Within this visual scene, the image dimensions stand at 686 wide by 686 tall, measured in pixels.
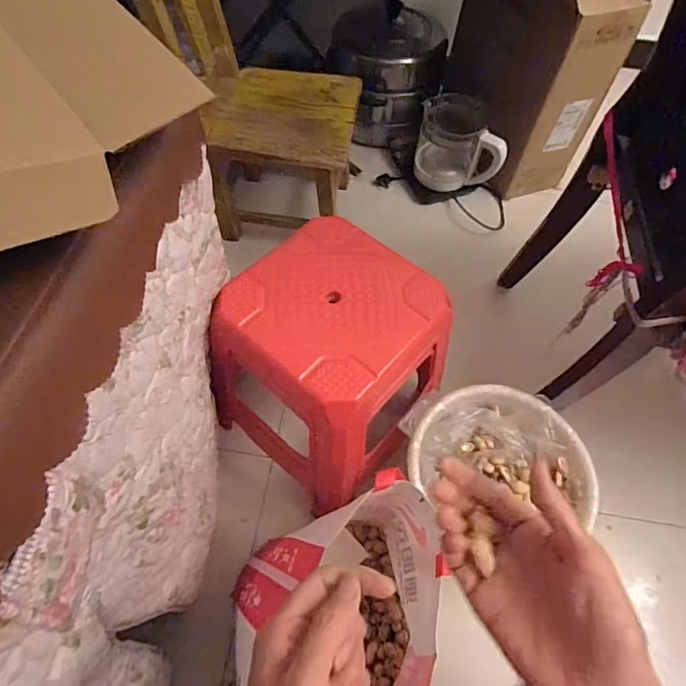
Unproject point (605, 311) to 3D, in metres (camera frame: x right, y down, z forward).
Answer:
(0.368, -0.047, 0.693)

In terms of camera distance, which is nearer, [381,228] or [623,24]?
[623,24]

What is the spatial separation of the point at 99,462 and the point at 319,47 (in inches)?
60.80

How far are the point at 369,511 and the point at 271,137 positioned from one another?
2.369 feet

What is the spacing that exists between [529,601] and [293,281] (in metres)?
0.450

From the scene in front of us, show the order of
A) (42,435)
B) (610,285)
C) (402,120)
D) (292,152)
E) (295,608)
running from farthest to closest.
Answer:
1. (402,120)
2. (292,152)
3. (610,285)
4. (295,608)
5. (42,435)

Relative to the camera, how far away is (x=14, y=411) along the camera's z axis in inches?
10.19

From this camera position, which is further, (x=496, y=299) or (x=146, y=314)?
(x=496, y=299)

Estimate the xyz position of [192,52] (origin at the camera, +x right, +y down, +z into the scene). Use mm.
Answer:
(-284, -547, 868)

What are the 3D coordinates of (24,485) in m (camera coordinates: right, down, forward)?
(-0.171, 0.075, 0.264)

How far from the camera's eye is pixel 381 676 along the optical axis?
2.145ft

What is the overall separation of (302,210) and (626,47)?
0.812 metres

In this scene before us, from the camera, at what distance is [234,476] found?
3.148 ft

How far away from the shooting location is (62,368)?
11.27 inches

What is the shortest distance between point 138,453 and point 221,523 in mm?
565

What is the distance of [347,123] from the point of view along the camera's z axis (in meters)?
0.997

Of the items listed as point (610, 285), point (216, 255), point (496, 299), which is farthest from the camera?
point (496, 299)

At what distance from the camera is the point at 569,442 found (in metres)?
0.700

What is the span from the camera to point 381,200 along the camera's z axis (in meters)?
1.300

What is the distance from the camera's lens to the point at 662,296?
586 millimetres

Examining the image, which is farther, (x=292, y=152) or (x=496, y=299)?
(x=496, y=299)

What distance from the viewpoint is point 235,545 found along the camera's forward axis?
0.951m

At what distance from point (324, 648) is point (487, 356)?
1035 mm
